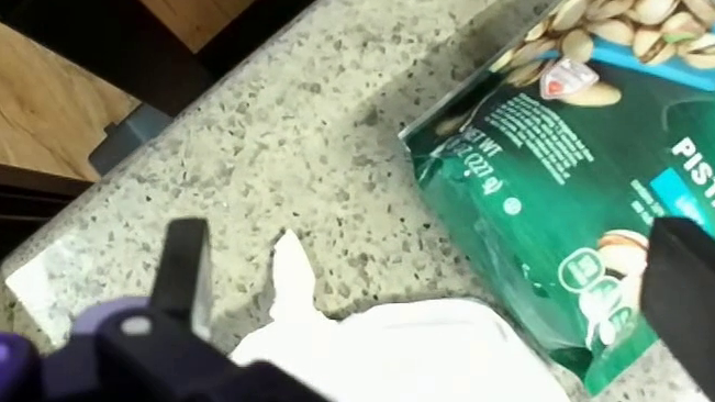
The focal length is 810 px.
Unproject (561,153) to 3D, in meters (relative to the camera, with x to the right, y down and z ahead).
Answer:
(0.066, -0.016, 0.271)

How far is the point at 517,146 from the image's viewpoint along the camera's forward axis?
0.271 meters

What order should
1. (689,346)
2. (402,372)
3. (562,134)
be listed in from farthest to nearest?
1. (402,372)
2. (562,134)
3. (689,346)

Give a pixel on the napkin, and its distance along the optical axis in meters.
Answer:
(421, 359), 0.314 meters

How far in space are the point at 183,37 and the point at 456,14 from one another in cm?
85.7

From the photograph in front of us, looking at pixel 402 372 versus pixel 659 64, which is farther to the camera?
pixel 402 372

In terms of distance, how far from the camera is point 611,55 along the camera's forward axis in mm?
285

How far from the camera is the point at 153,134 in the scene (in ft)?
3.489

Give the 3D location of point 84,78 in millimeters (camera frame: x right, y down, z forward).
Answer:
(-405, -181, 1156)

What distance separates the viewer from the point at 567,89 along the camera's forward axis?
27.9 centimetres

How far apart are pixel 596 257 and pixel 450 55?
4.07 inches

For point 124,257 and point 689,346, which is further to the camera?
point 124,257

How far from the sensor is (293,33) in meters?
0.327

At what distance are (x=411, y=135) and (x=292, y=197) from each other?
0.189 ft

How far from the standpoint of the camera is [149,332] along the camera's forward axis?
10.8cm

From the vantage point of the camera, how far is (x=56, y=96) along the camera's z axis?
1158 millimetres

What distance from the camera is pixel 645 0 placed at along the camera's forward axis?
0.974 feet

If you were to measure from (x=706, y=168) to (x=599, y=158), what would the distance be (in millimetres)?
37
